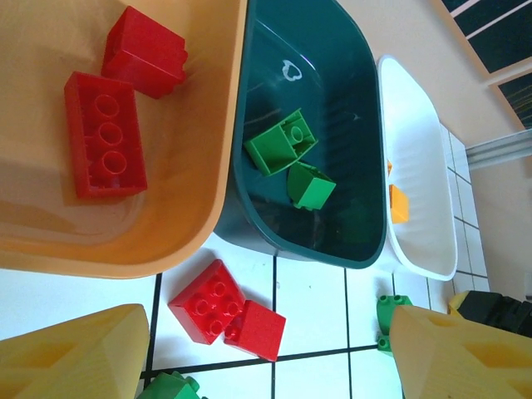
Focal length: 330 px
If this image loads line by line from the bottom up, which of the green lego located at [279, 145] or the red lego located at [145, 56] appears on screen first?
The green lego.
A vertical line starts at the photo's centre and slides sideways. To reach a side edge without ever crossing the red lego located at [145, 56], which way should it slide, right or left?
Right.
If the image were rotated by 180 degrees, would the red lego located at [145, 56] lie to the left or right of the green lego located at [279, 145]?
Right.
